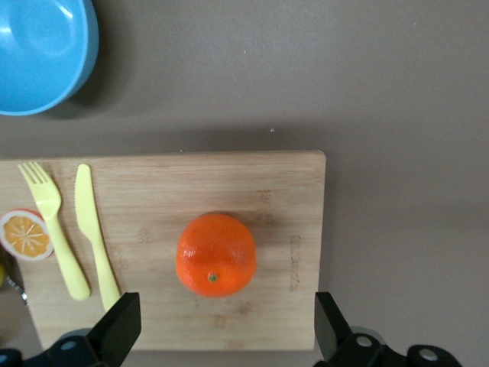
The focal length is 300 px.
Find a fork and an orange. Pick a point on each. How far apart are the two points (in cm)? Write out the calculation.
Fork: at (44, 191), depth ≈ 28.5 cm
Orange: at (216, 250), depth ≈ 24.7 cm
Gap in the image plane ≈ 17.8 cm
Depth gap = 28.5 − 24.7 = 3.8 cm
Distance = √(gap in the image plane² + depth gap²) = √(17.8² + 3.8²) = 18.2 cm
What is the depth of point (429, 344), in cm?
36.3
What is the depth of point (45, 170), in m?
0.282
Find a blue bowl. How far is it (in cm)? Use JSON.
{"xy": [48, 36], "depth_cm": 25.1}
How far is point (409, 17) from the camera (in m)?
0.246
